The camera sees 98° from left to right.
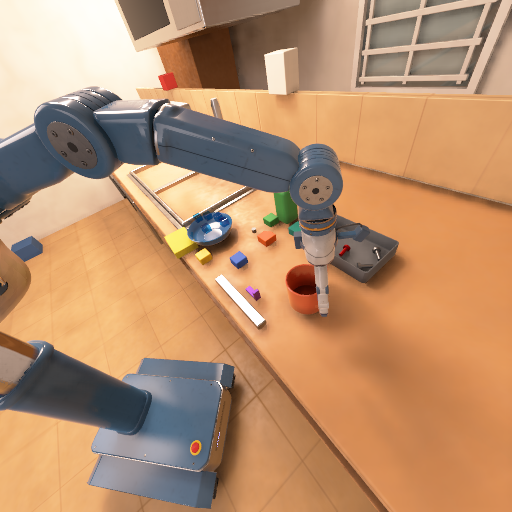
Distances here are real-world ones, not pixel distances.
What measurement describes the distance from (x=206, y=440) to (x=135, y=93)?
3.68m

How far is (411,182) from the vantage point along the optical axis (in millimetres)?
792

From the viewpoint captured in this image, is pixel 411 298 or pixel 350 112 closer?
pixel 411 298

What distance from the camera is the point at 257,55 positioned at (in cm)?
226.5

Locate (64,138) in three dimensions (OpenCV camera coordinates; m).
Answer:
(-0.240, -0.148, 0.278)

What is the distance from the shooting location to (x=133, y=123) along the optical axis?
0.863 ft

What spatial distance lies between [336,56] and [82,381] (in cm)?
248.7

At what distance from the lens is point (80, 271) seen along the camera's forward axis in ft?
7.59

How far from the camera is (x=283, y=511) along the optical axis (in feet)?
3.04

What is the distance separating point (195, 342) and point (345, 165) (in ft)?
4.57

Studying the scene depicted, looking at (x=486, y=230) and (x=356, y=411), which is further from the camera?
(x=486, y=230)

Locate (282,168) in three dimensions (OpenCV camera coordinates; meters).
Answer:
(0.033, -0.110, 0.279)

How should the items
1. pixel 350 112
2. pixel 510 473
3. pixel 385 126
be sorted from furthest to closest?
pixel 350 112 → pixel 385 126 → pixel 510 473

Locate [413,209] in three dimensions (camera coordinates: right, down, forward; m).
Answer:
(0.495, -0.146, 0.695)

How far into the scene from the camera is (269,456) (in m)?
1.05

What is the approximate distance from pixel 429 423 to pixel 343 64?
2228 mm

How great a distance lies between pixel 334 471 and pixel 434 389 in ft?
3.08

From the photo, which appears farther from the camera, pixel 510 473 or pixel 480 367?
pixel 480 367

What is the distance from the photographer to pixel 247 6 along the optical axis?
1.26 meters

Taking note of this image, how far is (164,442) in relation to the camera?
37.12 inches

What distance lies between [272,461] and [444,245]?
1.17 m

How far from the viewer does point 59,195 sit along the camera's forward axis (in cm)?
286.2

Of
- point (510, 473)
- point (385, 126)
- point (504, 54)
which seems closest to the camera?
point (510, 473)
